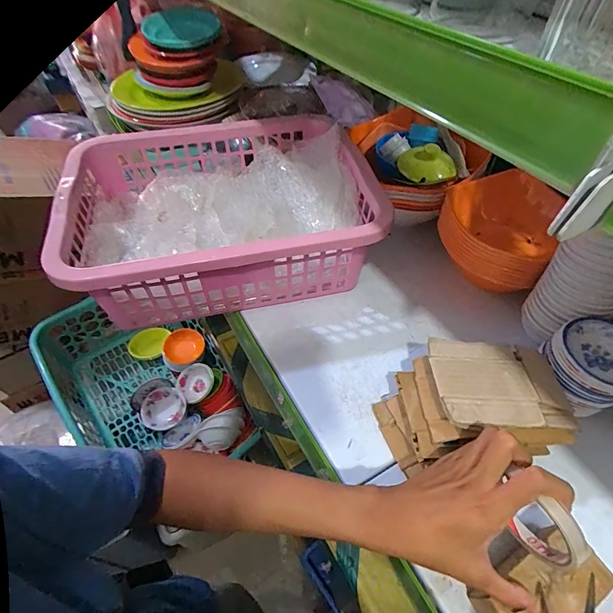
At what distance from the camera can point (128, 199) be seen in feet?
2.113

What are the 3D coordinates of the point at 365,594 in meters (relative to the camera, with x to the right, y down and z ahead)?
(0.071, 0.345, 0.466)

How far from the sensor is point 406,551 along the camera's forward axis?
303mm

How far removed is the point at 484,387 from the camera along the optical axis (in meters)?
0.385

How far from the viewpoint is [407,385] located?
42.5 cm

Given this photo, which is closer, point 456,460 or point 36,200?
point 456,460

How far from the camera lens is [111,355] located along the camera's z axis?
933 mm

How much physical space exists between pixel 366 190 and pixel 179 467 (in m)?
0.419

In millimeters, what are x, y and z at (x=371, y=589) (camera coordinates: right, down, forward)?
(78, 341, 468)

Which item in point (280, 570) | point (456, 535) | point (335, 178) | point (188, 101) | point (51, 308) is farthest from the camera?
point (280, 570)

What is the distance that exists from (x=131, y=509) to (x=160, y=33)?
752mm

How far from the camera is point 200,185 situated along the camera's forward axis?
623 mm

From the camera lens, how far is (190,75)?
0.705 m

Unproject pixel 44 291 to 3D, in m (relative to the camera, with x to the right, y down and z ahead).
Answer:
(-0.557, -0.032, 0.827)

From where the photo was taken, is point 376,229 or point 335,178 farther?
point 335,178

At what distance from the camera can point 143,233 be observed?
566mm

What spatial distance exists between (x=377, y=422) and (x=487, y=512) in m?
0.178

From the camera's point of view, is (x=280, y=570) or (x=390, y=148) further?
(x=280, y=570)

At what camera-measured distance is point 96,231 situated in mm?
543

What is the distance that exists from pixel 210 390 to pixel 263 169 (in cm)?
47.6

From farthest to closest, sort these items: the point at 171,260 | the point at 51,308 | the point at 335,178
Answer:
the point at 51,308 > the point at 335,178 > the point at 171,260

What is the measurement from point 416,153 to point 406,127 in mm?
93

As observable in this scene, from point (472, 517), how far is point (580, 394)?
219 millimetres
